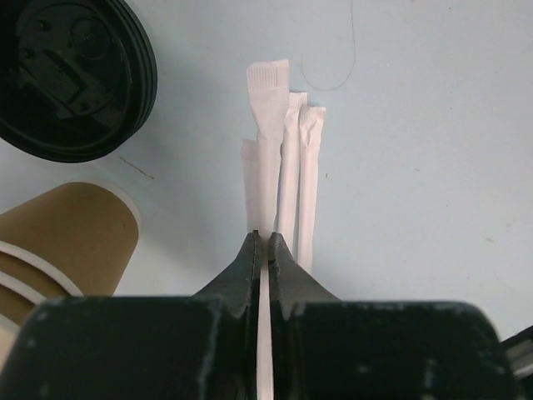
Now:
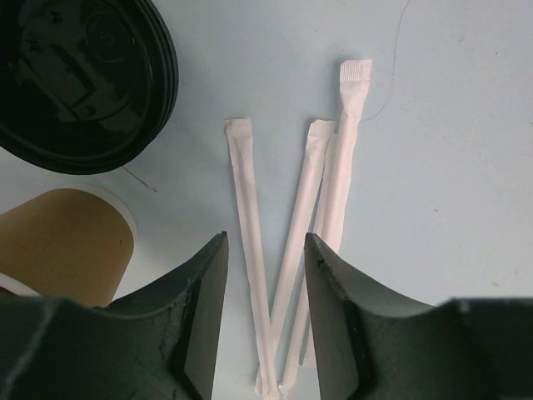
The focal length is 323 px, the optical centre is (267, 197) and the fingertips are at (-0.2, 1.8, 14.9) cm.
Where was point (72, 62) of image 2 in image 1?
[62, 63]
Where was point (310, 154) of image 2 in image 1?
[288, 127]
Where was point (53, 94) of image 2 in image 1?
[50, 94]
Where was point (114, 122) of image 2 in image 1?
[104, 115]
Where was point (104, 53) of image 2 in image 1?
[88, 52]
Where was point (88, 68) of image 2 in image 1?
[77, 68]
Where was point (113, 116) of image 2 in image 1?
[103, 109]
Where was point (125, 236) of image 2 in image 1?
[128, 220]
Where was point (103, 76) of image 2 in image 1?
[90, 73]
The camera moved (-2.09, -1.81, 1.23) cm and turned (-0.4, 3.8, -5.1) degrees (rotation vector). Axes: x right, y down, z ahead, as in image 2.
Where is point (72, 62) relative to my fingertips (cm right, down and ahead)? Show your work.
Match in image 1: (62, 63)
Lens distortion: small
Corrected for the turn = (62, 63) rotated by (0.4, -3.8, 5.1) degrees = (44, 35)
Disparity in x = 44 - 72 = -28 px
Pixels from centre = 44 - 267 = -223 px
Depth = (focal length · move right - pixels from centre · move ahead) / disparity = (323 · (-2.09) - (-223) · 1.23) / (-28) = (-675.07 - (-274.29)) / (-28) = -400.78 / (-28) = 14.3 cm
Right of the camera = (x - centre x) · depth / focal length = (72 - 267) · 14.3 / 323 = -8.6 cm
Down from the camera = (y - centre y) · depth / focal length = (62 - 197) · 14.3 / 323 = -6.0 cm
From the fingertips = (right, down, depth) - fingertips = (-8.6, -6.0, 14.3) - (-0.2, 1.8, 14.9) = (-8.4, -7.8, -0.6) cm
Between the fingers? no
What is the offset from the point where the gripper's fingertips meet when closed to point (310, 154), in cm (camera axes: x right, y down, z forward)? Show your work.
Match in image 1: (288, 127)
Lens distortion: small
Corrected for the turn = (288, 127) rotated by (0.4, -3.8, 5.1) degrees = (273, 126)
Disparity in x = 273 - 310 = -37 px
Pixels from centre = 273 - 267 = 6 px
Depth = (focal length · move right - pixels from centre · move ahead) / disparity = (323 · (-2.09) - 6 · 1.23) / (-37) = (-675.07 - 7.38) / (-37) = -682.45 / (-37) = 18.4 cm
Right of the camera = (x - centre x) · depth / focal length = (310 - 267) · 18.4 / 323 = 2.4 cm
Down from the camera = (y - centre y) · depth / focal length = (154 - 197) · 18.4 / 323 = -2.4 cm
From the fingertips = (right, down, depth) - fingertips = (2.4, -2.4, 18.4) - (-0.2, 1.8, 14.9) = (2.6, -4.2, 3.5) cm
Between the fingers? no
